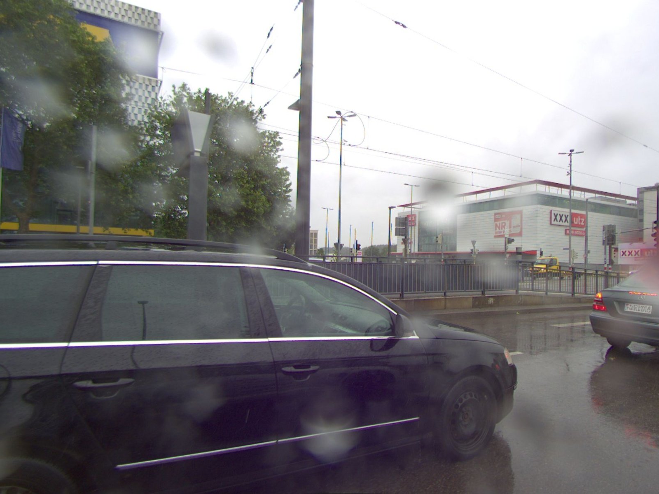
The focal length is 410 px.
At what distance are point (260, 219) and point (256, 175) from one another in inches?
163

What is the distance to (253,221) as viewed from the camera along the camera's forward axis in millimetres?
36814

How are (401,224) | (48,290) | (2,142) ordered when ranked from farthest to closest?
(401,224) → (2,142) → (48,290)

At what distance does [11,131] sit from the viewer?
28.4 meters

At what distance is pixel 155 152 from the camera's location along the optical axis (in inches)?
1481

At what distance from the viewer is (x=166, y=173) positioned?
37400mm

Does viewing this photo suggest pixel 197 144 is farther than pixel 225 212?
No

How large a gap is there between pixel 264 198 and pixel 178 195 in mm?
7066

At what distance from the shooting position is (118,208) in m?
32.2

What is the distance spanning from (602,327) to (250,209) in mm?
31964

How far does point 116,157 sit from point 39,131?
6.05m

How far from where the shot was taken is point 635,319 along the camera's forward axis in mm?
5761

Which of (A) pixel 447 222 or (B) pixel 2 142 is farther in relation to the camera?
(B) pixel 2 142

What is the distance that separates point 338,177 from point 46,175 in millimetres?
21913

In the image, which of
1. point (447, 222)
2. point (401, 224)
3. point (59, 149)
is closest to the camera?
point (447, 222)

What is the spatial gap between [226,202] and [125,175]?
25.6 ft

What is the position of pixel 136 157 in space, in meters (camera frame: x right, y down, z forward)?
(-17.50, -7.85, 37.87)

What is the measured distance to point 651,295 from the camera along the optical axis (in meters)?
5.68

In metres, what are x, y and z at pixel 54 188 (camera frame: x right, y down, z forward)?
(-20.06, -4.09, 30.79)

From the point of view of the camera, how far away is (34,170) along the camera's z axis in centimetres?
3240

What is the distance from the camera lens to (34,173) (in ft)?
106

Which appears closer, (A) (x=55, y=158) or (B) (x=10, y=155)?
(B) (x=10, y=155)

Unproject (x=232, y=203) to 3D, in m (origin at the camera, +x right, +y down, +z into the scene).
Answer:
(-8.43, -3.67, 35.75)
